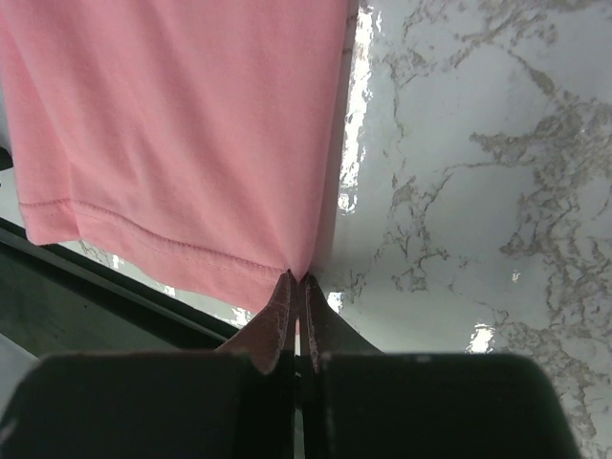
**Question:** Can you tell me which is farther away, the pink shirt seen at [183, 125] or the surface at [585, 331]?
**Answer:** The pink shirt seen at [183, 125]

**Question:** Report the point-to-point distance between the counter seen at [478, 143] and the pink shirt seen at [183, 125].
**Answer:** 10.1cm

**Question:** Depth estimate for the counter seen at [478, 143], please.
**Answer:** 10.1cm

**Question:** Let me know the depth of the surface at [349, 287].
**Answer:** 14.4cm

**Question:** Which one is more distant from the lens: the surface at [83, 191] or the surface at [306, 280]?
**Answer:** The surface at [83, 191]

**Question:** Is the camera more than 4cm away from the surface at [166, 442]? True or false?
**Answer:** False

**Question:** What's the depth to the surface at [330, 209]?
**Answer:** 13.3cm

